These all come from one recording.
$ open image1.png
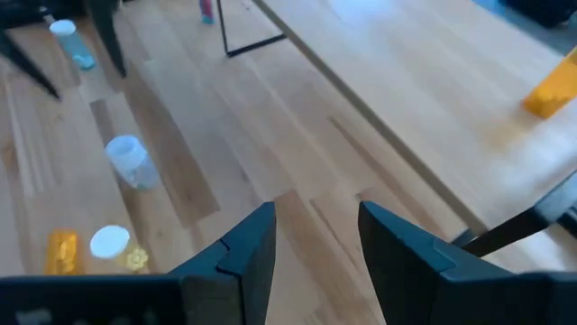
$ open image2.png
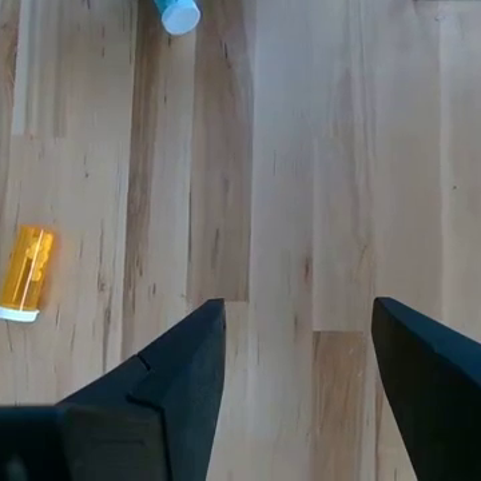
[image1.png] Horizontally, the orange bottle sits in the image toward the left.
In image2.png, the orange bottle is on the left.
